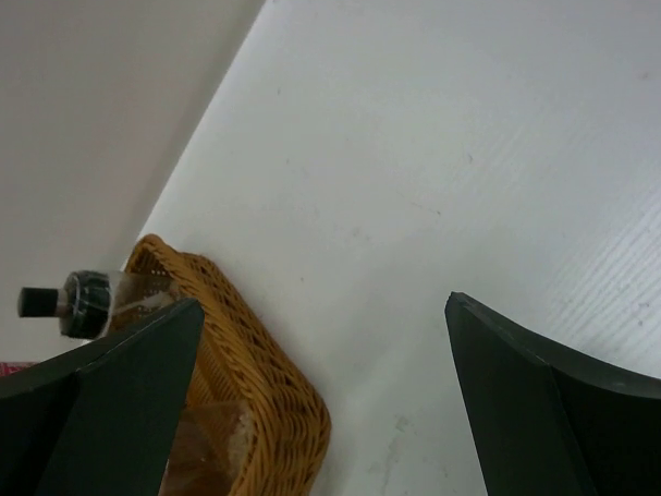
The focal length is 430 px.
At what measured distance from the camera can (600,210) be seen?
0.660 ft

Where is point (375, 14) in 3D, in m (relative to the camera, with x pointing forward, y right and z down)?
(0.361, 0.038, -0.198)

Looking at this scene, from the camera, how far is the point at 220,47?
1.778 feet

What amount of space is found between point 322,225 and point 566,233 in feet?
0.586

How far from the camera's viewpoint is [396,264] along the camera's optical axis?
0.278 meters

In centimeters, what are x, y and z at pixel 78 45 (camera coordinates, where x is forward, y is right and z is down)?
(47.1, -27.7, -22.3)

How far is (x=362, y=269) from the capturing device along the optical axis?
298mm

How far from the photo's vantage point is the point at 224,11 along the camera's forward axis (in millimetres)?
520

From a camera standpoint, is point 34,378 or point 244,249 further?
point 244,249

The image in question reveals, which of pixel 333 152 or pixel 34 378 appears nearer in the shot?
pixel 34 378

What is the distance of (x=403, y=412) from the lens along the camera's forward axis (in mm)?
247

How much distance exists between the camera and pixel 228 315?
12.85 inches

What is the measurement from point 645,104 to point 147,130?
54.0cm

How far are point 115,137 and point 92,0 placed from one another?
0.156 meters

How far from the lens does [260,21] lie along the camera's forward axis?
0.514 meters

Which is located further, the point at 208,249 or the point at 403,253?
the point at 208,249

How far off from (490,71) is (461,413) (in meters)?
0.204
